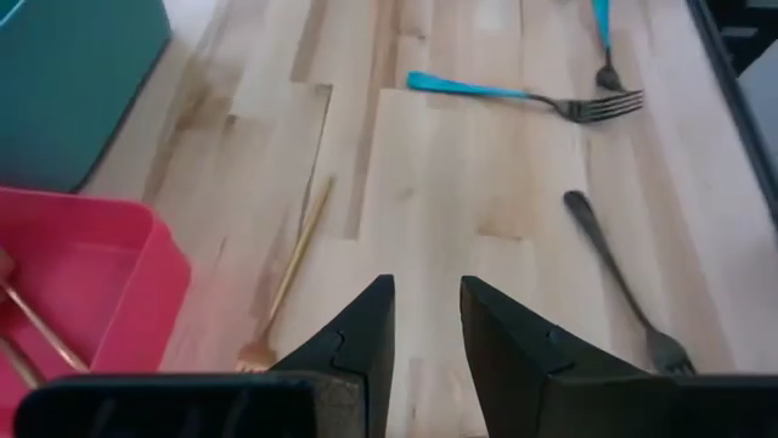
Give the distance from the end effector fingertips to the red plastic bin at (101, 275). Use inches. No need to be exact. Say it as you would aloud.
eleven inches
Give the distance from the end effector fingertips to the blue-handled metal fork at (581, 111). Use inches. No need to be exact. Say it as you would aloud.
twelve inches
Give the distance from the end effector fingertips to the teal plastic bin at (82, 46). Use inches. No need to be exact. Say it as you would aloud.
thirteen inches
